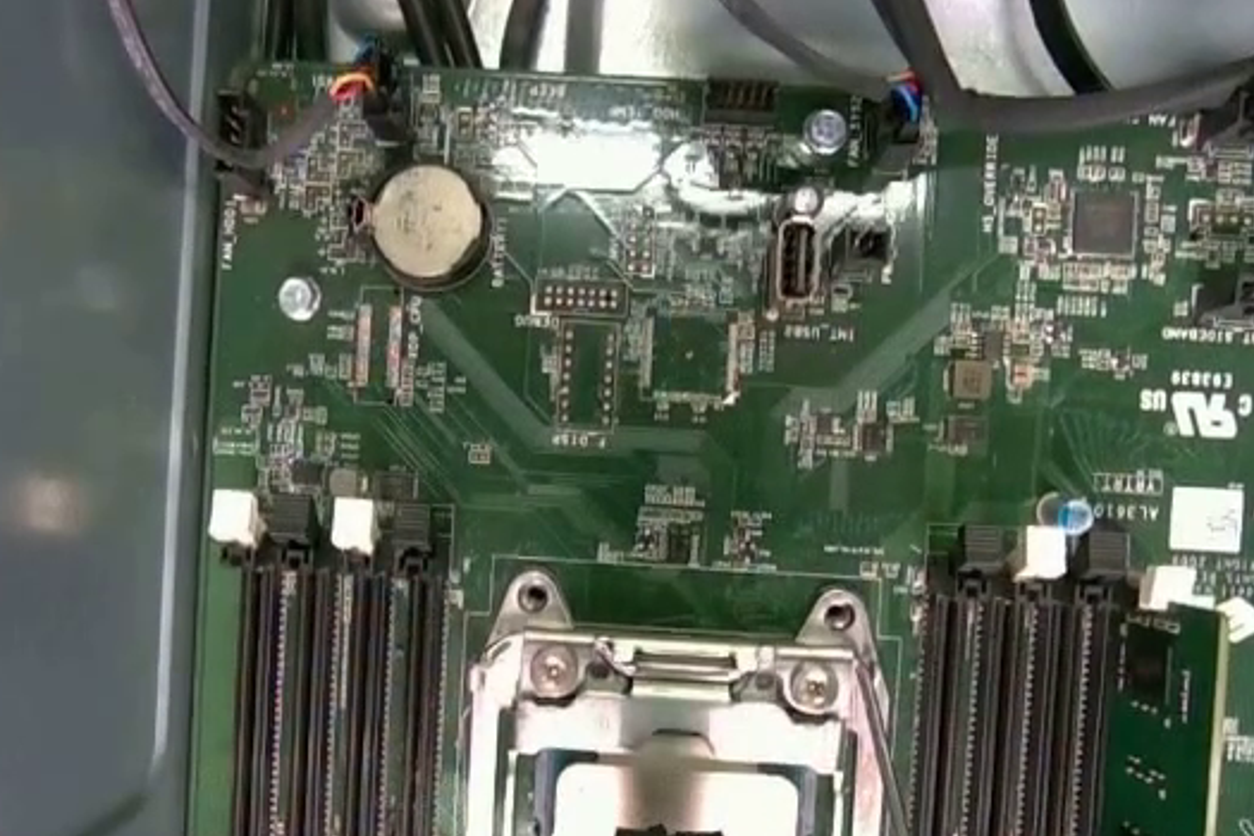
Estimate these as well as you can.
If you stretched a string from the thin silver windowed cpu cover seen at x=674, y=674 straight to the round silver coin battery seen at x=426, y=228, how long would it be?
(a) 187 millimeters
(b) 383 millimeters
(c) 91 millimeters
(c)
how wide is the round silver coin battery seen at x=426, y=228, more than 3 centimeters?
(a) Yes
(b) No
(b)
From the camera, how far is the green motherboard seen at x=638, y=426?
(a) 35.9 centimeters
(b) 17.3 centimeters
(b)
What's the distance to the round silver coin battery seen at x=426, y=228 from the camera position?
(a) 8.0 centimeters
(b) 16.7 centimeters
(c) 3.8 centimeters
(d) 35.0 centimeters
(b)
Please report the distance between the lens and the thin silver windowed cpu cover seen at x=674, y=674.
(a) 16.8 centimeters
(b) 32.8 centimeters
(a)
